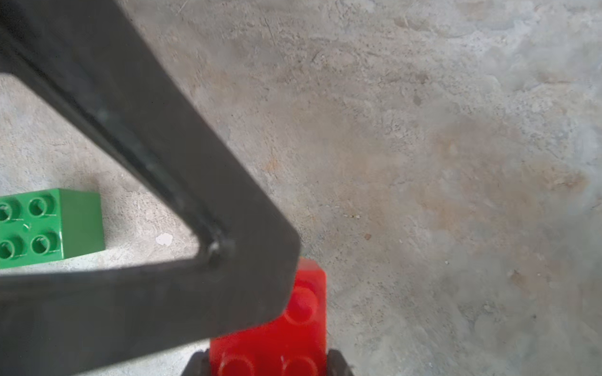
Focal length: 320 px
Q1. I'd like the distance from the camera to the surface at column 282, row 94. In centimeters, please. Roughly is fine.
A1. About 19 cm from the camera.

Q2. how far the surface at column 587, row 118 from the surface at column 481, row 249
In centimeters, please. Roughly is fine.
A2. Around 10 cm.

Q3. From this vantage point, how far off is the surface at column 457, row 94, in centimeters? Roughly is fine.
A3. Around 21 cm.

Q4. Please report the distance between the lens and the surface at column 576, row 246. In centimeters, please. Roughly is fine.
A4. 21 cm.

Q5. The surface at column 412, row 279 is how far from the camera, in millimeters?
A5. About 195 mm from the camera.

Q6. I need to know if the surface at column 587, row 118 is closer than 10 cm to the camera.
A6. no

